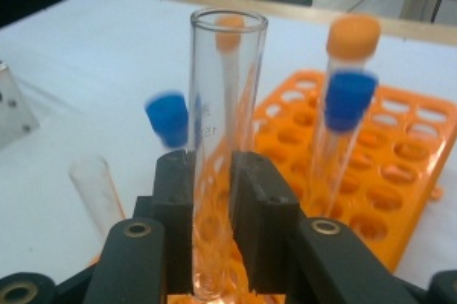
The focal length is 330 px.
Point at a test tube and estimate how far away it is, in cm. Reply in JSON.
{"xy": [352, 85], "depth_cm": 11.5}
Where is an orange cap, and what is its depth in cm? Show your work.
Position in the image: (354, 32)
Edges: (329, 32), (377, 41)
Size in pixels = sqrt((377 - 329)^2 + (41 - 32)^2) = 49 px
Physical size ≈ 2.0 cm
Depth = focal length * physical size / size in pixels = 330 * 2.0 / 49 = 13.5 cm
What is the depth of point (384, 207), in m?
0.178
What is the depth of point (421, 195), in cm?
17.8
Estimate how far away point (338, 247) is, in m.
0.068
